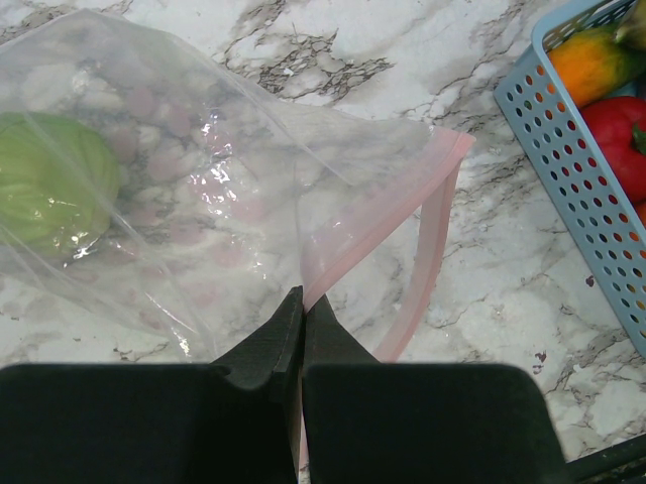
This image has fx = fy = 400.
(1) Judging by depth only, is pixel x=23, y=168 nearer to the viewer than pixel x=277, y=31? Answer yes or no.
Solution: Yes.
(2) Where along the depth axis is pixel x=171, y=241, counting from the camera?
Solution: Around 13.1 in.
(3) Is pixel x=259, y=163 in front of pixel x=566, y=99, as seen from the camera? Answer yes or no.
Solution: No.
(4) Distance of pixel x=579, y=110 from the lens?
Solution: Around 11.8 in.
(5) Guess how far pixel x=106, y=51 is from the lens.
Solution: Around 13.3 in.
